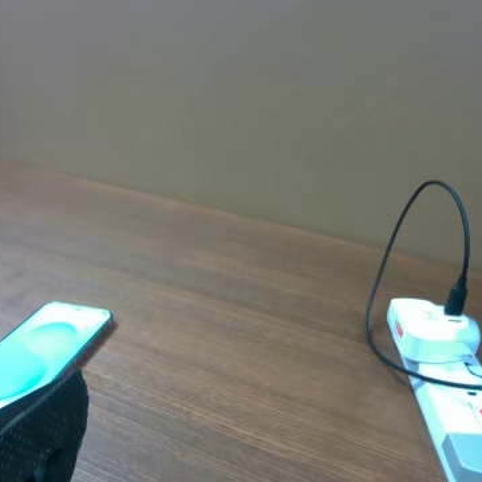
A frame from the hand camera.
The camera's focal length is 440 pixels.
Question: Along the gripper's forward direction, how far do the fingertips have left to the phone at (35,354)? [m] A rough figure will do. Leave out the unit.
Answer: 0.20

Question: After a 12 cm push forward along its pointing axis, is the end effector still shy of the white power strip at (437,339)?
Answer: yes

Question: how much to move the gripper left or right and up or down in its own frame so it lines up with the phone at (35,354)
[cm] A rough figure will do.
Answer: 21 left, 15 down

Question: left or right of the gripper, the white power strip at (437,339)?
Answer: right

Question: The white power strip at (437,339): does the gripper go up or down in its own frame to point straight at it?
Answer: down

